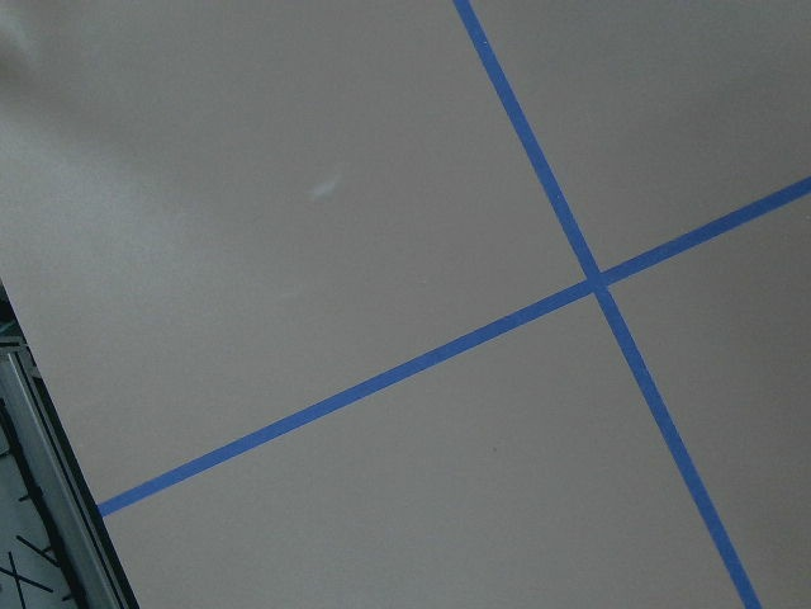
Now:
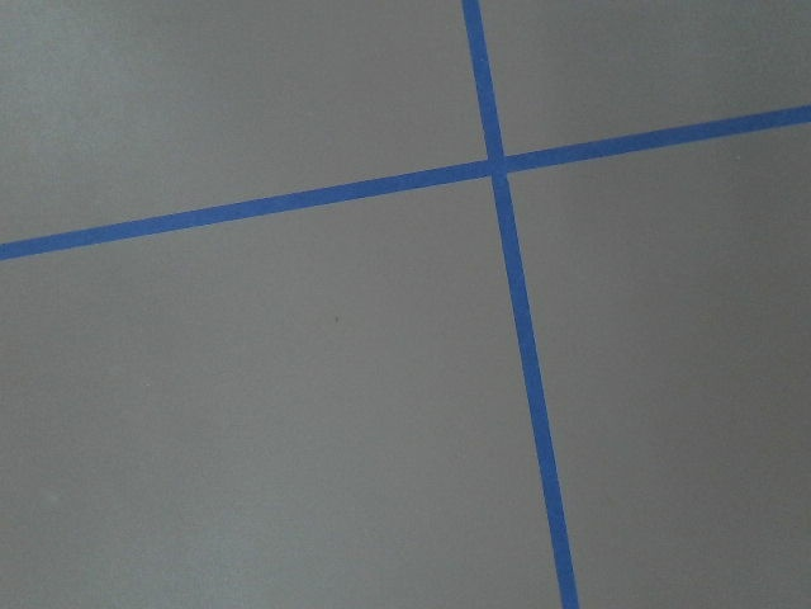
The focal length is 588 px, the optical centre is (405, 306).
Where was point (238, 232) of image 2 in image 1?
[392, 397]
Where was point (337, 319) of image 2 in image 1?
[496, 448]
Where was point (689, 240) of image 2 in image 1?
[784, 300]
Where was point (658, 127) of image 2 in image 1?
[726, 211]
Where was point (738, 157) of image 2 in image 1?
[805, 218]
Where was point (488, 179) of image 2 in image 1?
[592, 296]
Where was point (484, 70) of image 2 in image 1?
[561, 205]
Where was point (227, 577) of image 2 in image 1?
out of view
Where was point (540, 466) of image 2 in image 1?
[710, 531]
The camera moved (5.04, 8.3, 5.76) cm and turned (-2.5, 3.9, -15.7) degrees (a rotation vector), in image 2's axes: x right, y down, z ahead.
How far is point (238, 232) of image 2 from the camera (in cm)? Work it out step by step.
Match in image 1: (392, 397)
Lens distortion: small
Without the rotation = (392, 397) rotated by (2.5, -3.9, 15.7) degrees = (332, 359)
Parallax in y = 359 - 232 = 127 px
Pixels from centre = 359 - 306 = 53 px
Depth = (focal length · move down - pixels from centre · move ahead) / parallax = (588 · 8.3 - 53 · 5.76) / 127 = (4880.4 - 305.28) / 127 = 4575.12 / 127 = 36.0 cm
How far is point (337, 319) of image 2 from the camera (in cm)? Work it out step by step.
Match in image 1: (496, 448)
Lens distortion: small
Without the rotation = (496, 448) rotated by (2.5, -3.9, 15.7) degrees = (418, 434)
Parallax in y = 434 - 319 = 115 px
Pixels from centre = 434 - 306 = 128 px
Depth = (focal length · move down - pixels from centre · move ahead) / parallax = (588 · 8.3 - 128 · 5.76) / 115 = (4880.4 - 737.28) / 115 = 4143.12 / 115 = 36.0 cm
